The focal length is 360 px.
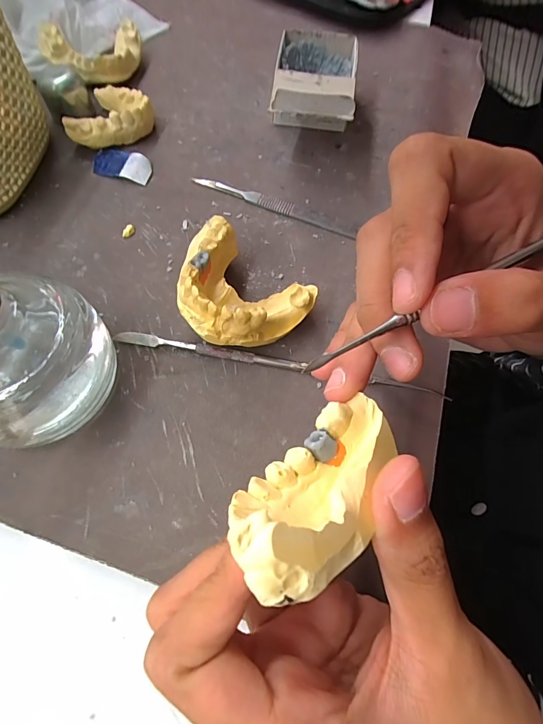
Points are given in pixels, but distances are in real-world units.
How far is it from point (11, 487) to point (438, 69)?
0.43 meters

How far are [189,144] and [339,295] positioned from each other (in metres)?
0.16

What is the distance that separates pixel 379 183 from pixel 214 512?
23.2 centimetres

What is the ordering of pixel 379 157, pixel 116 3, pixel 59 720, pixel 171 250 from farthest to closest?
pixel 116 3 > pixel 379 157 > pixel 171 250 > pixel 59 720

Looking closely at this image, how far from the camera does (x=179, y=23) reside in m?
0.32

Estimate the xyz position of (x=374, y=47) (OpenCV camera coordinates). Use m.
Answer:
(0.090, -0.276, 0.320)

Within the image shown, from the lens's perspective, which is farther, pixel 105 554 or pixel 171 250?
pixel 171 250

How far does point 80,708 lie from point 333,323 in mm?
197

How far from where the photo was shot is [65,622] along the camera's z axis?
0.15 m

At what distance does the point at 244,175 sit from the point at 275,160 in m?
0.03

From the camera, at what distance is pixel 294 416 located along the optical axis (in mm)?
182

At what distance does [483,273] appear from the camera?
0.10 meters

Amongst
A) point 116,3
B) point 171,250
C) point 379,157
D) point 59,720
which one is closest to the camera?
point 59,720

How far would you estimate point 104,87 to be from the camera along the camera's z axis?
10.64 inches

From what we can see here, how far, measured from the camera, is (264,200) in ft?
0.79

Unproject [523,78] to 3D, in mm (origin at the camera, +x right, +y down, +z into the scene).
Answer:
(415, -466, 600)

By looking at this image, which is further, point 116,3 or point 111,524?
point 116,3

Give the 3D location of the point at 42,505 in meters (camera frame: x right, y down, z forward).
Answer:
(-0.099, 0.062, 0.158)

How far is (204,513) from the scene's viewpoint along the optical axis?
161mm

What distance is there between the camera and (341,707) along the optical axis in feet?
0.31

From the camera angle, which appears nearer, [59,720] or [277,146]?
[59,720]

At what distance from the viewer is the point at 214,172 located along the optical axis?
0.25 meters

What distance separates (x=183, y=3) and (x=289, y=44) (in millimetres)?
149
